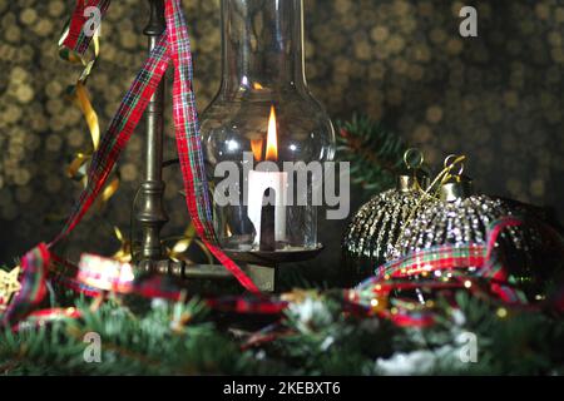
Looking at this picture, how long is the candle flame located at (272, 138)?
I'd put the candle flame located at (272, 138) at 1.3 inches.

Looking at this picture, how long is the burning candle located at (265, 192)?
Around 3.2 inches, longest side.

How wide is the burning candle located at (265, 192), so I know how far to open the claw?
Best guess: 0.8 inches.

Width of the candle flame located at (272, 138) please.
Best guess: 0.2 inches.

